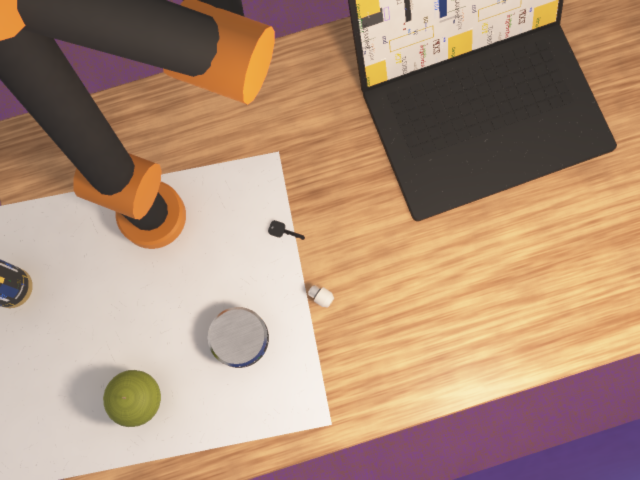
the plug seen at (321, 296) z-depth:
110 cm
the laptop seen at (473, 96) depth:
117 cm
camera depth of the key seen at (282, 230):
115 cm
